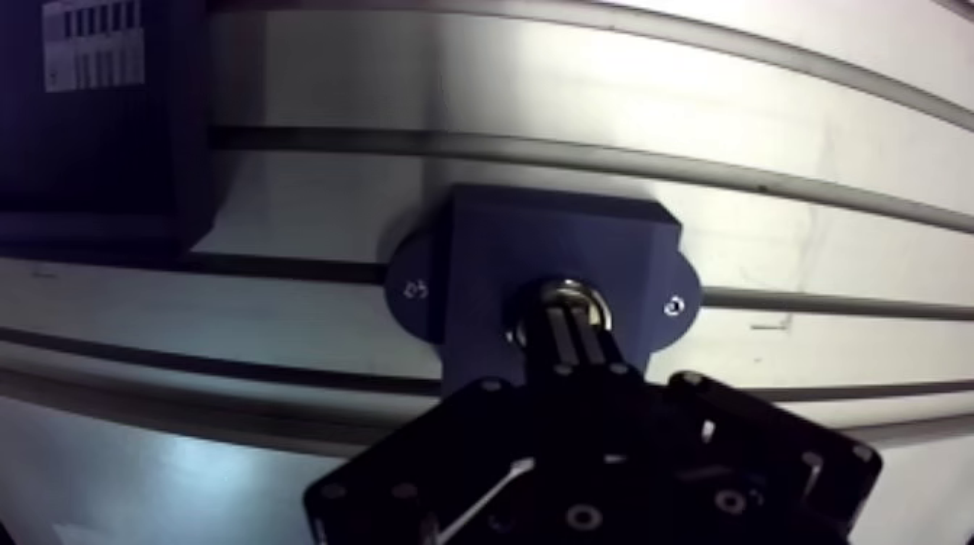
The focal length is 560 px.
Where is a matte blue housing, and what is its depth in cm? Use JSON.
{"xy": [486, 250], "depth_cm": 17.3}
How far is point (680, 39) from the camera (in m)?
0.17
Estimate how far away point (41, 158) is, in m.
0.17
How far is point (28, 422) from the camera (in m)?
0.23
